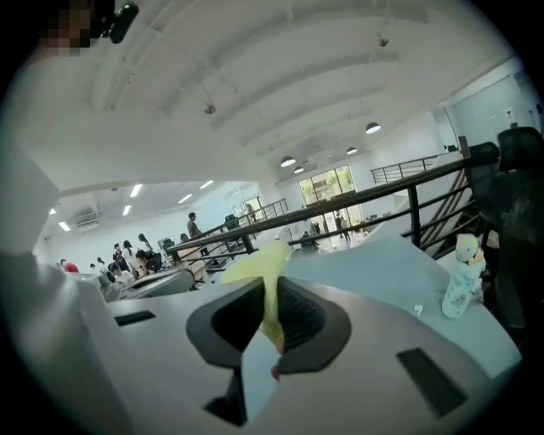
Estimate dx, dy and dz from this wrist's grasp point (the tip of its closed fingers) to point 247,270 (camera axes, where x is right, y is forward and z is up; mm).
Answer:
(-15, 5, -2)

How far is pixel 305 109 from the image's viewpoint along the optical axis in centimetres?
354.7

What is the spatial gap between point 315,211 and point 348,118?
5.71 meters

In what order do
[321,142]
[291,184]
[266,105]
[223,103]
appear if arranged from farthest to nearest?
[291,184] > [321,142] > [266,105] > [223,103]

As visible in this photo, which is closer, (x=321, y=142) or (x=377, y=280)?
(x=377, y=280)

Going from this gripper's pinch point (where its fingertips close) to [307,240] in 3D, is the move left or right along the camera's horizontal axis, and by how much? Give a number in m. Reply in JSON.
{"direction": "right", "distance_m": 0.303}

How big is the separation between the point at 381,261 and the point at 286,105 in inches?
177.13

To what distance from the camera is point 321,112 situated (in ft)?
12.18

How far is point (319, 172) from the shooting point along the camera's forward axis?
6263mm

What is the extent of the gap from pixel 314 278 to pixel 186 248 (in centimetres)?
166.0

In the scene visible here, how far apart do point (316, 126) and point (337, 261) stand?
18.484ft

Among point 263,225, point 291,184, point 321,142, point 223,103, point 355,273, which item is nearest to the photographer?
point 355,273

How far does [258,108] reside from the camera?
3074 mm

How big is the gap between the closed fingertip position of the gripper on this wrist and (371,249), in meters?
0.75

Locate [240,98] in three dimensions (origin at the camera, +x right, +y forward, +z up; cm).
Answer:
(-77.9, 252.7, 289.2)

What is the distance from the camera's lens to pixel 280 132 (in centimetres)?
451.1

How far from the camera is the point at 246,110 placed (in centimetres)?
303.0

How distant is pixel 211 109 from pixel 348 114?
504.0 centimetres

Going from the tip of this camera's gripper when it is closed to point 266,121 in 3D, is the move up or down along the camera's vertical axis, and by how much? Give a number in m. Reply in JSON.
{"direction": "up", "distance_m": 3.108}

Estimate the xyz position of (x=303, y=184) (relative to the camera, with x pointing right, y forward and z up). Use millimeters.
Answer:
(1773, 6606, 1462)

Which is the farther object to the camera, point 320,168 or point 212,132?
point 320,168

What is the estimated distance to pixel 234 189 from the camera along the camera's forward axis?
573.5 centimetres

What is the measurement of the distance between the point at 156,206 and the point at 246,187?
4113 millimetres

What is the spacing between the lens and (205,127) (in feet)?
9.95

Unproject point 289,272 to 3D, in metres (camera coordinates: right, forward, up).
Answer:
(0.107, 0.683, -0.347)

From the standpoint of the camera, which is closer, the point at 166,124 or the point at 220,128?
the point at 166,124

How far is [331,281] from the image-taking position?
0.49 metres
